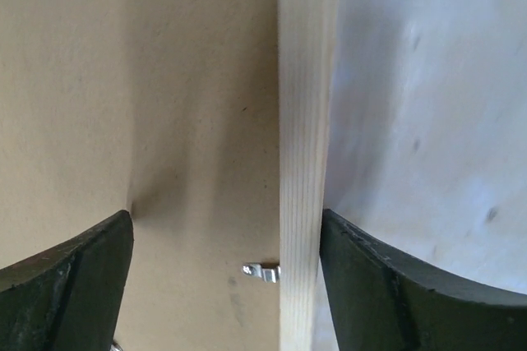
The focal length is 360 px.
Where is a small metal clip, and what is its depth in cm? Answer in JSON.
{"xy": [262, 272], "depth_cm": 16.3}
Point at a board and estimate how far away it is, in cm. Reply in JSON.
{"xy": [49, 90], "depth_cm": 13.8}
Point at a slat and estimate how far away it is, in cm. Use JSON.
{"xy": [304, 131], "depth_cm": 12.7}
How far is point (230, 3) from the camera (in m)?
0.112
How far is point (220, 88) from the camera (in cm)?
12.6
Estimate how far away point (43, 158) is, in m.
0.154
